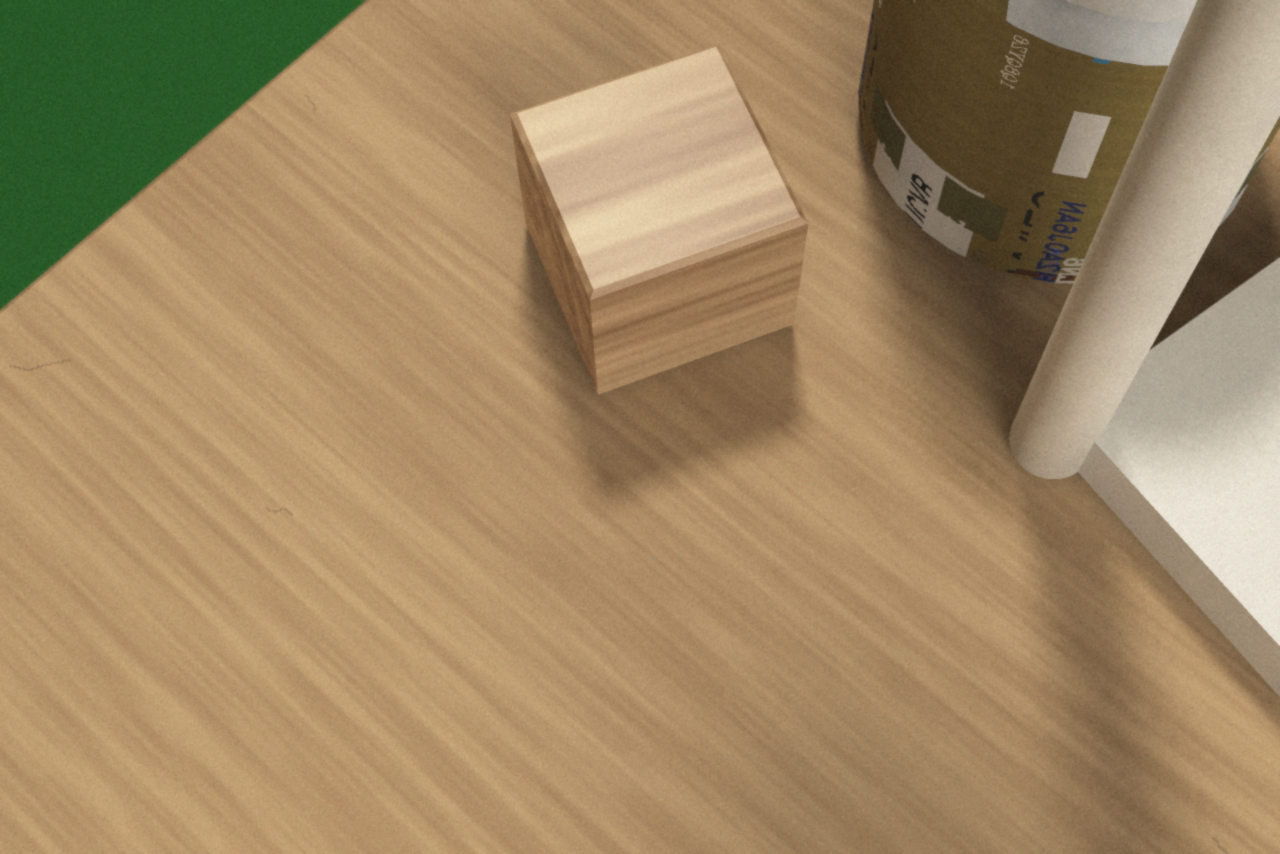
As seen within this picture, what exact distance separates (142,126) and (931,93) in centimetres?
113.9

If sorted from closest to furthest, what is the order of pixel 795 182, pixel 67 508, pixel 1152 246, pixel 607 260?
pixel 1152 246
pixel 607 260
pixel 67 508
pixel 795 182

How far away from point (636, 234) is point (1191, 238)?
10.1cm

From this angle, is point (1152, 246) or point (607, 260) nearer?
point (1152, 246)

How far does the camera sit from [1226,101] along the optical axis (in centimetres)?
22.8

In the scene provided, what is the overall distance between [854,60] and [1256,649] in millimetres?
149

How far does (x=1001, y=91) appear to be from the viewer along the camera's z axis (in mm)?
307

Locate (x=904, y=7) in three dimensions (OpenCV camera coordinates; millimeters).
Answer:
(47, -75, 318)

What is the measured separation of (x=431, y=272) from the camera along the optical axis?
1.195ft

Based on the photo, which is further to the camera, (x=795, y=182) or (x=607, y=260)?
(x=795, y=182)

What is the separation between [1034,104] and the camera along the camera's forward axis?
0.305 m

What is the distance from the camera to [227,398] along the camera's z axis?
353 millimetres

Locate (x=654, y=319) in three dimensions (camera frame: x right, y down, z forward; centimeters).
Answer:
(0.3, -2.0, 33.1)

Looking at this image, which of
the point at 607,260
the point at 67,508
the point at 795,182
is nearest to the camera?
the point at 607,260

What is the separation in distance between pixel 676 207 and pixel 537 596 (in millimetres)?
77

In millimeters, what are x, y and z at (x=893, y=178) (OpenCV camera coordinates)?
(51, -50, 358)

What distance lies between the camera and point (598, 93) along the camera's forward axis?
0.331m

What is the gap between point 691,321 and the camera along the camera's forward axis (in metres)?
0.338

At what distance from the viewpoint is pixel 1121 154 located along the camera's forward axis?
0.311m

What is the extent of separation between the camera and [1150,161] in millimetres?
248

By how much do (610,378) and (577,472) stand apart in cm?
1.9

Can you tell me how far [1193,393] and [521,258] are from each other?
5.30 inches
